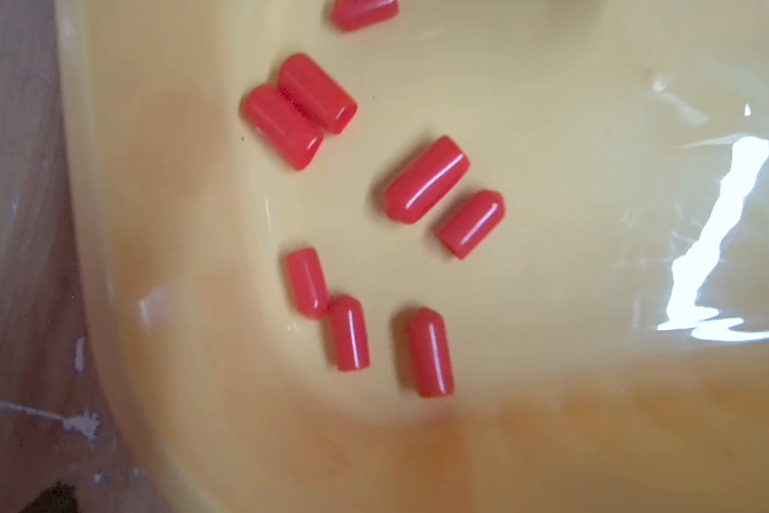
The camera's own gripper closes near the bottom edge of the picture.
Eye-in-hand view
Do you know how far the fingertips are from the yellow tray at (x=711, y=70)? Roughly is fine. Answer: The yellow tray is located 14 cm from the end effector's fingertips.
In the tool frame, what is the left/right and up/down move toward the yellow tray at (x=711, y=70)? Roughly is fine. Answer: In the tool frame, pointing the fingers straight at the yellow tray at (x=711, y=70) calls for a shift of 10 cm right and 7 cm up.
